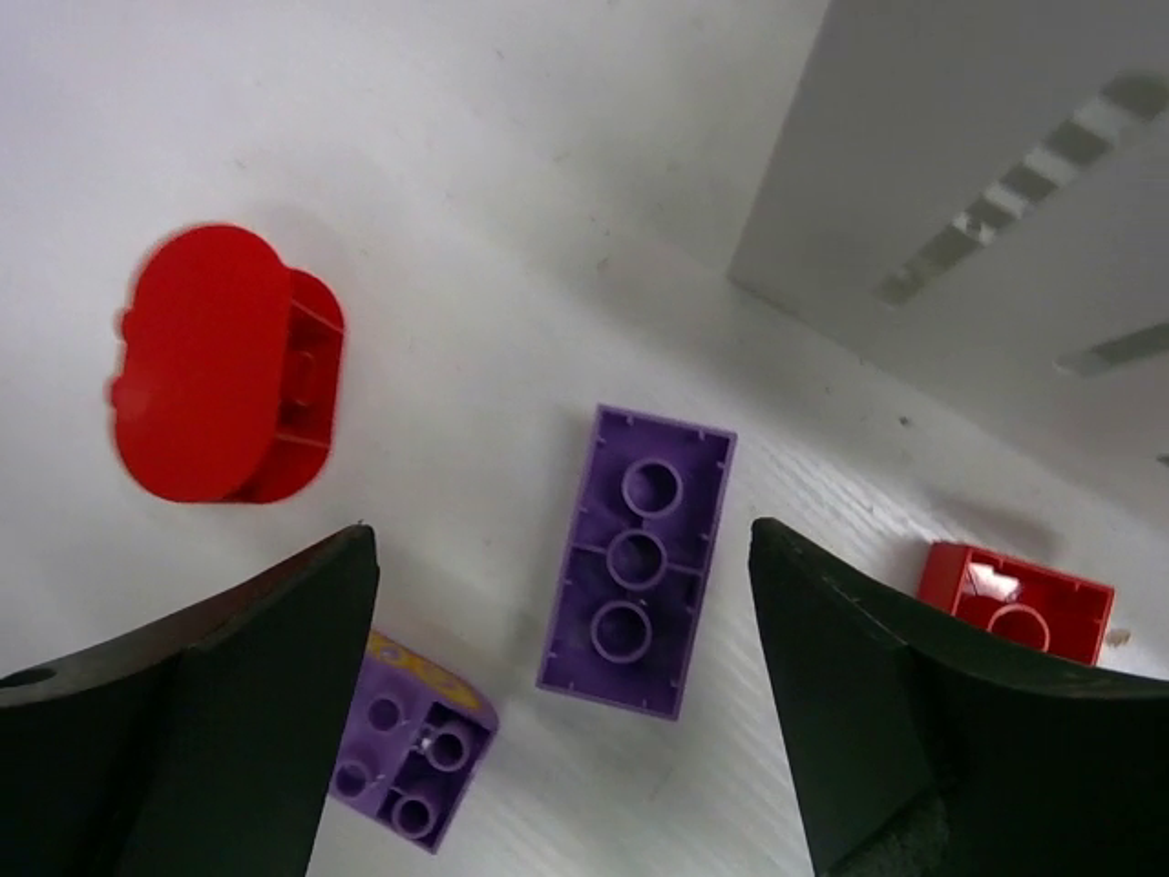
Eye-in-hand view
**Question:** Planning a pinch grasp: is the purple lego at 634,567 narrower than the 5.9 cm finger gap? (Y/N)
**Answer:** Y.

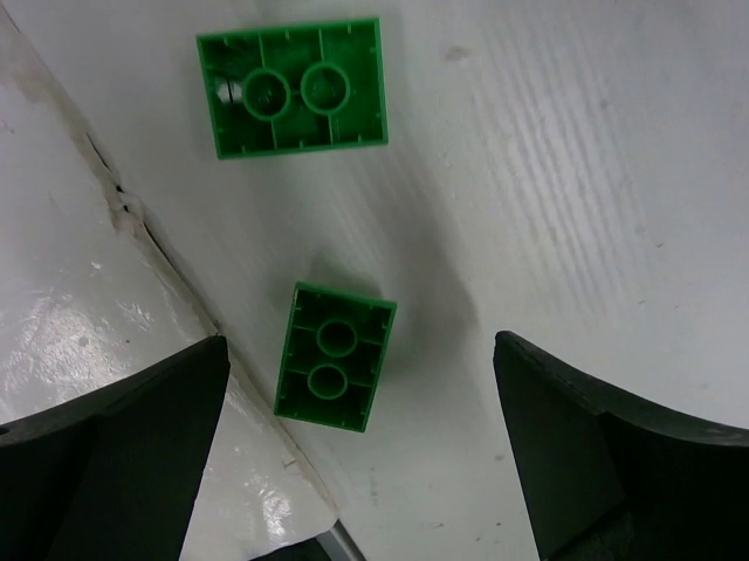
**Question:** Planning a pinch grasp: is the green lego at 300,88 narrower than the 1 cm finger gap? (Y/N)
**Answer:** N.

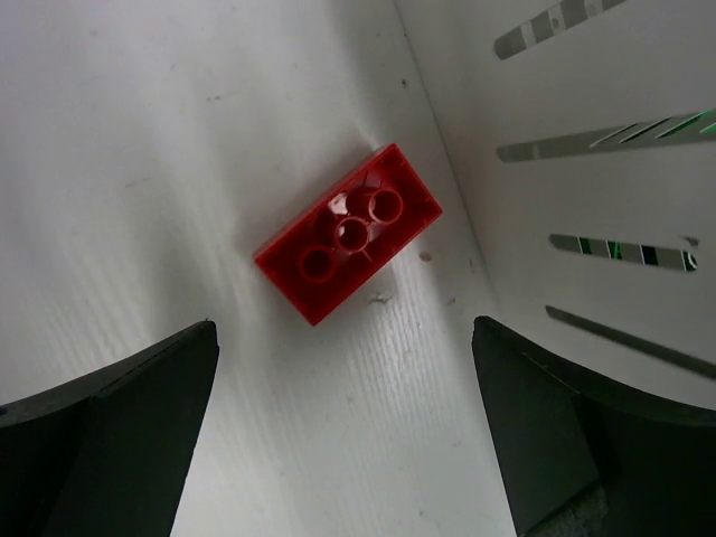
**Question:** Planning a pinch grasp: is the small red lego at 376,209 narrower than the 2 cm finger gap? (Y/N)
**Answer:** N.

